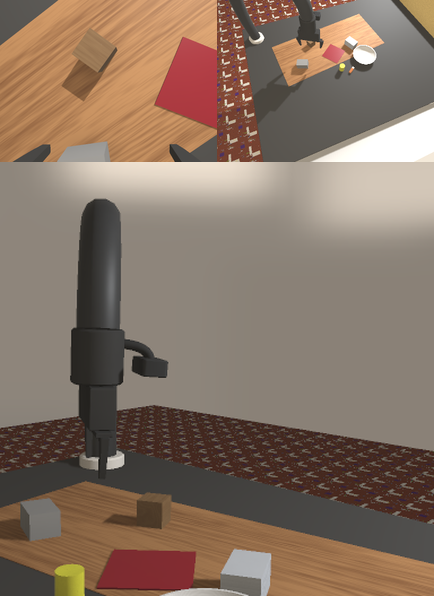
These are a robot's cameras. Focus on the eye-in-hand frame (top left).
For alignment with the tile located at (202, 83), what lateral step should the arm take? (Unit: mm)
131 millimeters to the right
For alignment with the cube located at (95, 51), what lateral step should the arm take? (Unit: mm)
23 millimeters to the left
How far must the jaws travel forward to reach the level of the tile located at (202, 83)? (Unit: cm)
9.4 centimeters
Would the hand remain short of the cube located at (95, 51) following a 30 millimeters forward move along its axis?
yes
